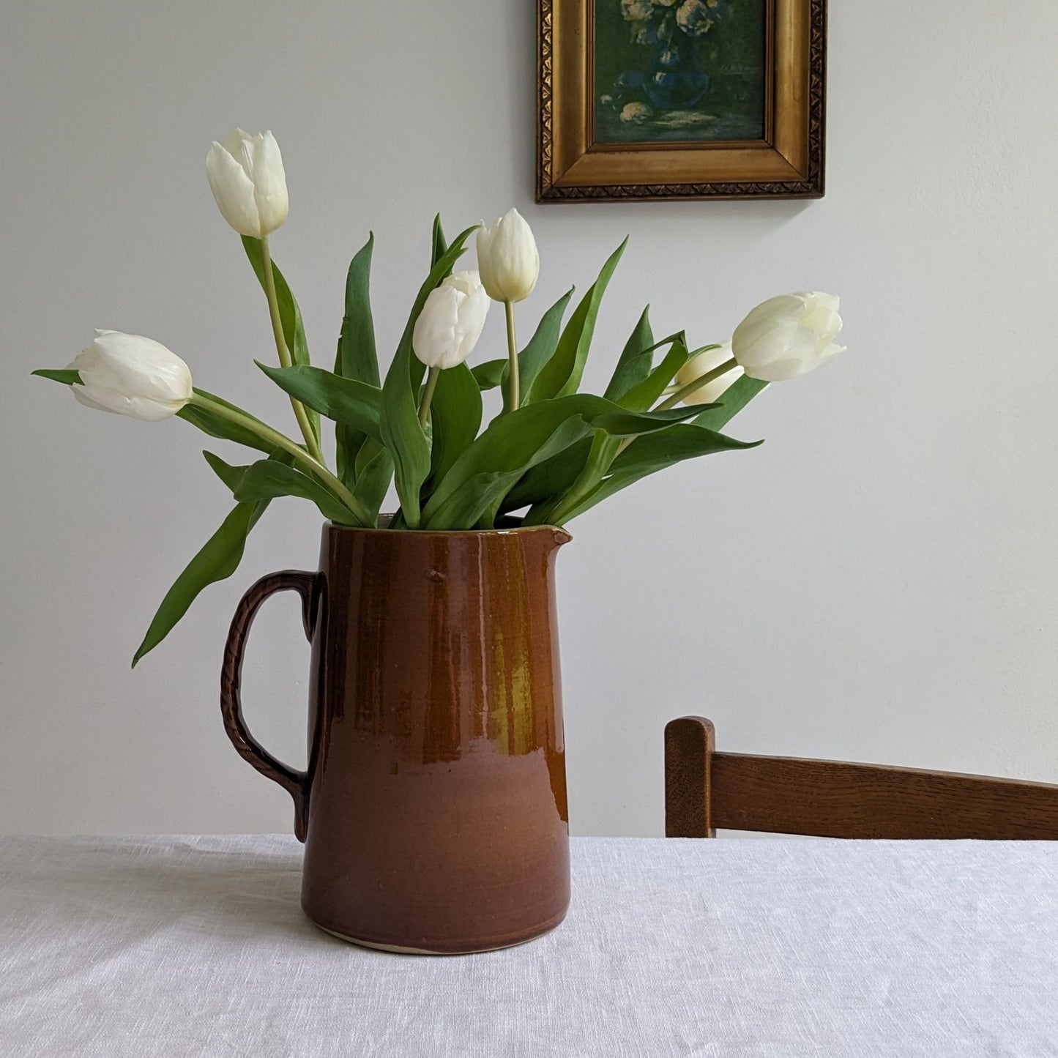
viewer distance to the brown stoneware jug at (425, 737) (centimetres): 92.6
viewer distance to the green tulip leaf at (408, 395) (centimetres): 89.1
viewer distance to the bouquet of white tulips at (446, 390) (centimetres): 93.4
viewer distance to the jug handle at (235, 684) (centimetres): 99.7
